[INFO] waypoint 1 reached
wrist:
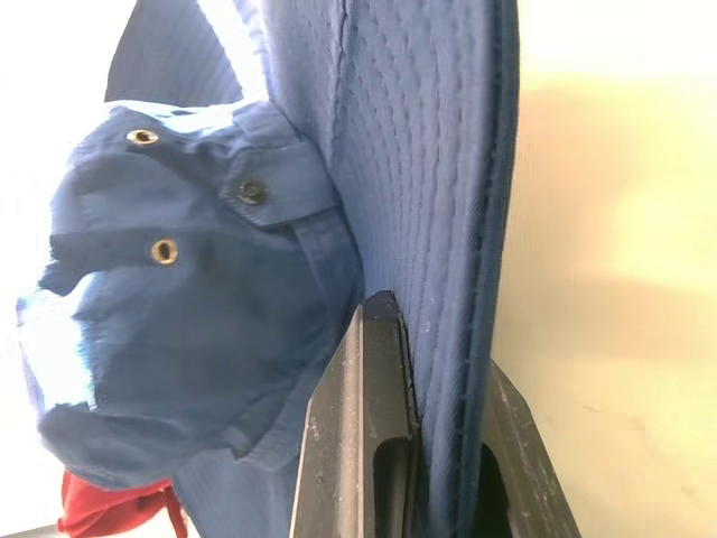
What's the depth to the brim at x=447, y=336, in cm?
~5.9 centimeters
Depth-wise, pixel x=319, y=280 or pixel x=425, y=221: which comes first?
Pixel x=425, y=221
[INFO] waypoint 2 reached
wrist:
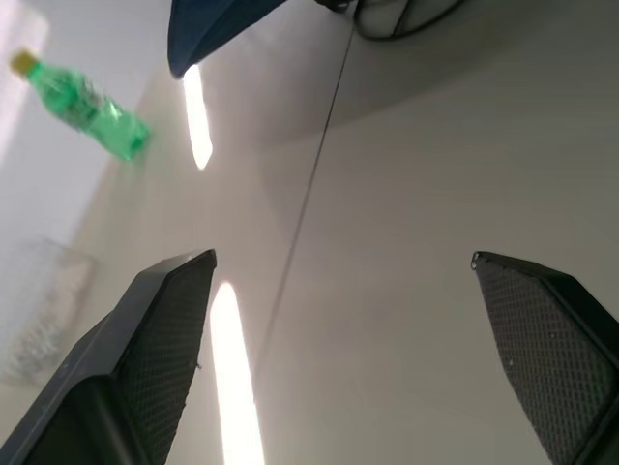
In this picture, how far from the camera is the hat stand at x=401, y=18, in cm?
~28.5 centimeters
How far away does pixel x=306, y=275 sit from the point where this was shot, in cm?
~25.1 centimeters
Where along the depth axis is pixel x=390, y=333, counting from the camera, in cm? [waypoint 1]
~7.4 centimeters
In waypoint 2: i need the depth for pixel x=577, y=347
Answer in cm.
~6.4 centimeters
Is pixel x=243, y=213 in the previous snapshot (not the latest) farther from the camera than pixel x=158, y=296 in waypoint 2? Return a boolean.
True
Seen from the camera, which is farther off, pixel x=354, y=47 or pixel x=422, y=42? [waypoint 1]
Pixel x=354, y=47
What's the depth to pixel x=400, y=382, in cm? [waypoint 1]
~6.7 centimeters
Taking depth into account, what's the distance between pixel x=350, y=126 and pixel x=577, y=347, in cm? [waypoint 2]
~23.3 centimeters
